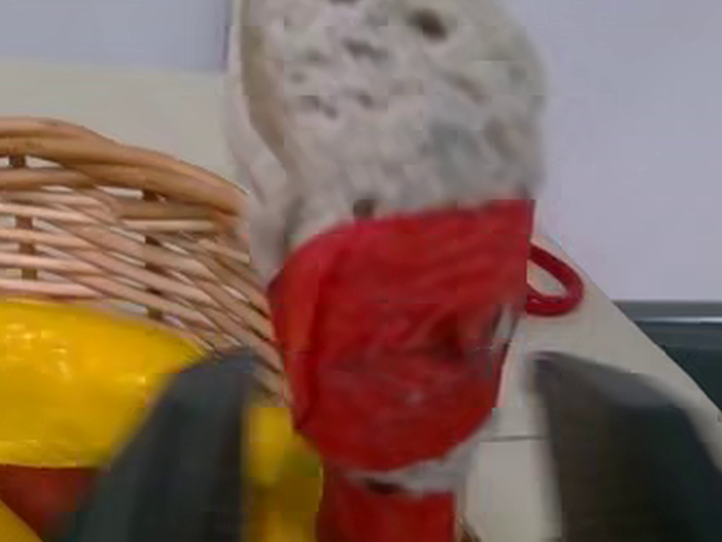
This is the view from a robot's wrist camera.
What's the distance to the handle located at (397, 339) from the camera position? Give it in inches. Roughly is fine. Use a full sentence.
Measured from the camera, the handle located at (397, 339) is 3 inches away.
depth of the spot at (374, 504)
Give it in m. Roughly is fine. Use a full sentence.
Seen from the camera, the spot at (374, 504) lies at a depth of 0.08 meters.
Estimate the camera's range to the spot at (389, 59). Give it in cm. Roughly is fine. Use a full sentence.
The spot at (389, 59) appears at a camera distance of 7 centimeters.
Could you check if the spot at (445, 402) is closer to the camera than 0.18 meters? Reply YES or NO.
YES.
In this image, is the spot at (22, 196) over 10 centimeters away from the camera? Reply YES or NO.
YES.
